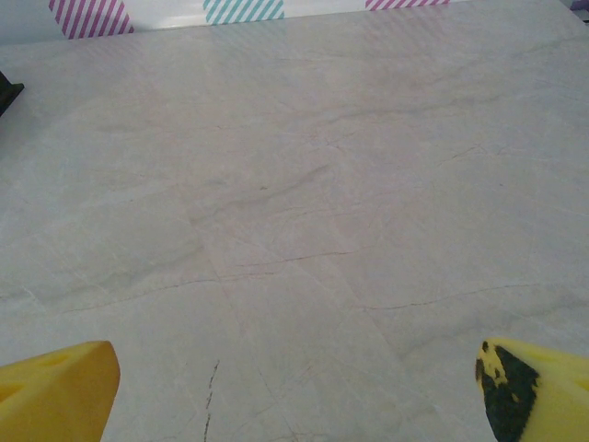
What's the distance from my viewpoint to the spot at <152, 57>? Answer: Roughly 36.8 centimeters.
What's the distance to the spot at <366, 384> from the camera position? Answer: Roughly 15.2 centimeters.
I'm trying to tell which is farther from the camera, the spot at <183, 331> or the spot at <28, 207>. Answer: The spot at <28, 207>.
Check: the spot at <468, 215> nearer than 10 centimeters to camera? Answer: No.
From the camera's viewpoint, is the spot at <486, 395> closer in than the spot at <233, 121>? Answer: Yes.
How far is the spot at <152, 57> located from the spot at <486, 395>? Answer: Roughly 39.9 centimeters.
